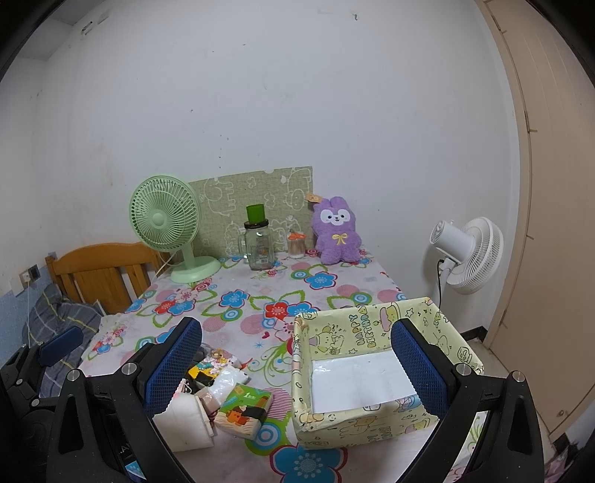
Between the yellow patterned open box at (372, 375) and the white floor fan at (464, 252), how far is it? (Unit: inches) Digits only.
23

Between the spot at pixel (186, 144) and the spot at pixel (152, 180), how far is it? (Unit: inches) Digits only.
10

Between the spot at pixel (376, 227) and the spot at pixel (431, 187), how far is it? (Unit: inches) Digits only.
11

